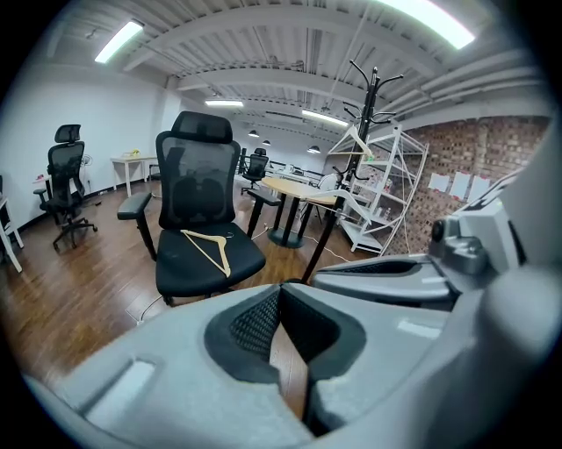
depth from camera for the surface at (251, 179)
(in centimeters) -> 318.6 centimeters
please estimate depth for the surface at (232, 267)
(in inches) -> 21.0 inches
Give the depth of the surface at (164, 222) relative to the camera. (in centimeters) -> 60.9 centimeters
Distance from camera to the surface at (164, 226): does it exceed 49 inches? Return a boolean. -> false
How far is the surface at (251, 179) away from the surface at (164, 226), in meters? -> 2.772 meters
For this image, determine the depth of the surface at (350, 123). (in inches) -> 133.1 inches
